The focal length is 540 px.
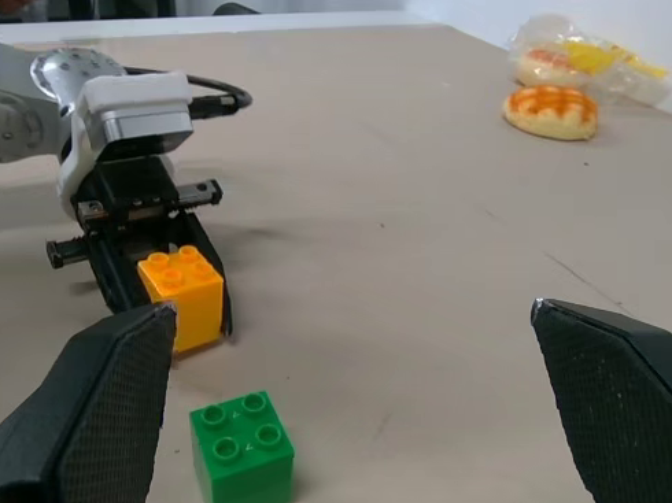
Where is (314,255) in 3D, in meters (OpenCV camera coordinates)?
(-0.013, 0.002, 0.338)

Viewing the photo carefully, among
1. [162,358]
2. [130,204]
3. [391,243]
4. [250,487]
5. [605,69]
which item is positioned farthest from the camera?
[605,69]

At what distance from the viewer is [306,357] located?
267 millimetres

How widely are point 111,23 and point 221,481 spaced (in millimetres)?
848

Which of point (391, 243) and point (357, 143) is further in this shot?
point (357, 143)

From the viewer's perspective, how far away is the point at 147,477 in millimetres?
82

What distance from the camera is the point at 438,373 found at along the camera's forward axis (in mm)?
265

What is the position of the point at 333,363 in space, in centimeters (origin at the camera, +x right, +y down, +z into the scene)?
(-0.1, 5.4, 26.5)

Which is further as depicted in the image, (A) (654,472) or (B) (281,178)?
(B) (281,178)

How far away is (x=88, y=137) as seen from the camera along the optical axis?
0.787 feet

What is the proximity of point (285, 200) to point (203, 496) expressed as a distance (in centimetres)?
23.2

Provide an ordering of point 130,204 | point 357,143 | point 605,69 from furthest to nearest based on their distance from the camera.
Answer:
1. point 605,69
2. point 357,143
3. point 130,204

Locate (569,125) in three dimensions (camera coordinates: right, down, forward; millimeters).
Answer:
(233, -126, 560)

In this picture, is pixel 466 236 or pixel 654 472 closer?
pixel 654 472

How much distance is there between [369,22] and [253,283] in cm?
73.4

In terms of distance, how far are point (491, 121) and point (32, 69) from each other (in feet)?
1.405

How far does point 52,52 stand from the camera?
0.304 metres

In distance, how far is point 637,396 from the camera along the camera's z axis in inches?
2.89

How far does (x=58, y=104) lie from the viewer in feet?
0.950

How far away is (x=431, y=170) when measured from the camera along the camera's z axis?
18.15 inches

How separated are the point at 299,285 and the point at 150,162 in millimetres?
106

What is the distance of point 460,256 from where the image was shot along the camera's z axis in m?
0.356

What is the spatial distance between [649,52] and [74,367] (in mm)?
771
